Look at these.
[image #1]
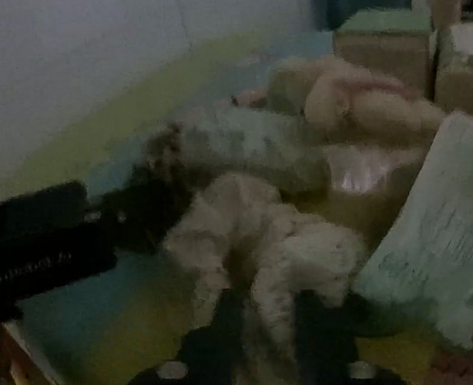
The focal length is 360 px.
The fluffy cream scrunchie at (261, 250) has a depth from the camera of 0.13 m.
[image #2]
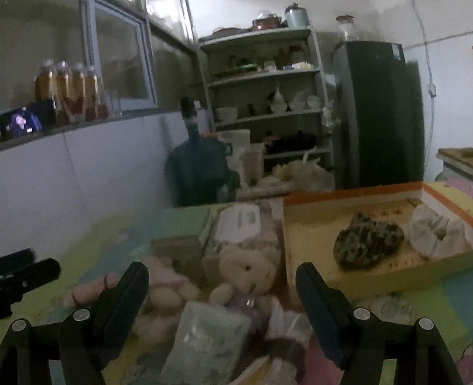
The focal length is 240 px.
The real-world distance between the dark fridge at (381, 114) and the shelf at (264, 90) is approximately 1.05 m.
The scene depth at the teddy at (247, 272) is 0.21 m.
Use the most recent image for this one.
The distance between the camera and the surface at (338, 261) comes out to 0.27 m.
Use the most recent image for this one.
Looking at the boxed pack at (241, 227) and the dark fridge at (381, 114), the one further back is the dark fridge.
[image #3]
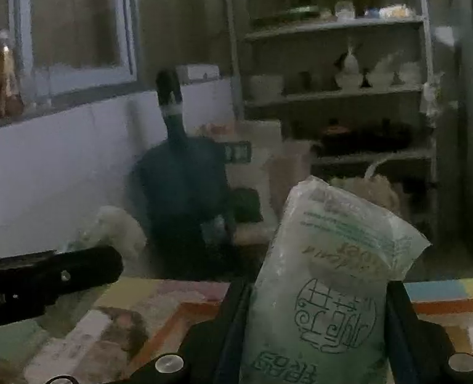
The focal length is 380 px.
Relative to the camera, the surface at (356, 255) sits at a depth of 0.11 m.
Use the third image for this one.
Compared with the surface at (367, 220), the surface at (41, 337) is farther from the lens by 0.20 m.
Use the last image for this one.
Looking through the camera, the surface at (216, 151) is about 1.08 m away.
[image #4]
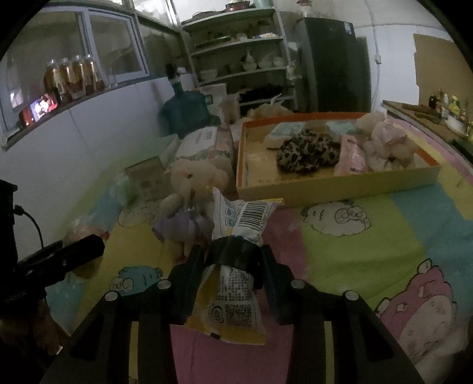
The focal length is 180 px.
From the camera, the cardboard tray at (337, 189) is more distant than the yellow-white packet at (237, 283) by 0.07 m.
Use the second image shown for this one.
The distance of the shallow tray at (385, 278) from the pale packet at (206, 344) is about 0.18 m.
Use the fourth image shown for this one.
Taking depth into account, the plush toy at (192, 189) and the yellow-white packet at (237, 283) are 0.10 m apart.
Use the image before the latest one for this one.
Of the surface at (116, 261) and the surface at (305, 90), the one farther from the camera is the surface at (305, 90).
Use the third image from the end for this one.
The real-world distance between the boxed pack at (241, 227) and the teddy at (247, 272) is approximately 0.09 m.
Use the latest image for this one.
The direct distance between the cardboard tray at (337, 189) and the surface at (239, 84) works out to 2.07 m.
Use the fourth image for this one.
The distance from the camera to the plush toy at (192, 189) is 0.17 m.
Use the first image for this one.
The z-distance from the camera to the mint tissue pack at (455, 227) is 0.10 m.
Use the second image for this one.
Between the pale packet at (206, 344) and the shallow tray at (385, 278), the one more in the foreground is the pale packet.
